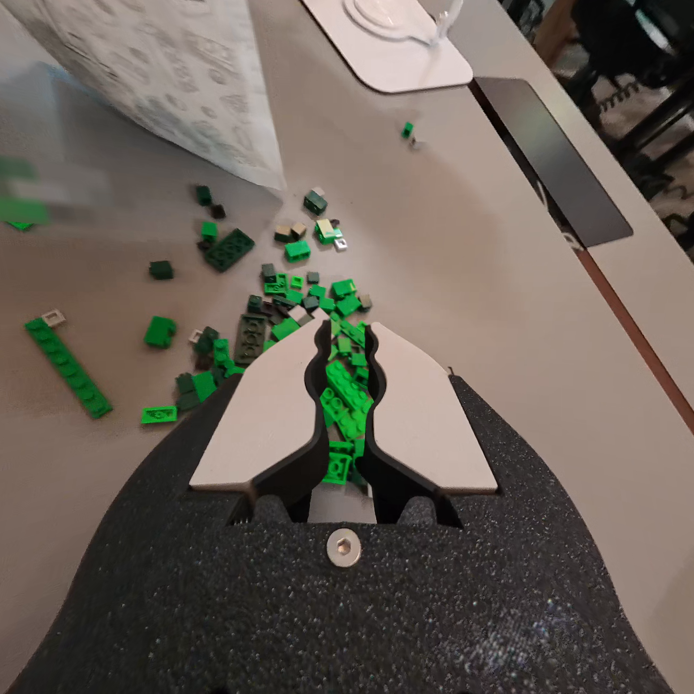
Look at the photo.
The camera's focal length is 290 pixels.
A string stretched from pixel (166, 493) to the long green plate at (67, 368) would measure 14.0 cm.
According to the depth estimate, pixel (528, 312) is 25.3 cm from the camera.
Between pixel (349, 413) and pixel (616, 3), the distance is 247.4 cm.
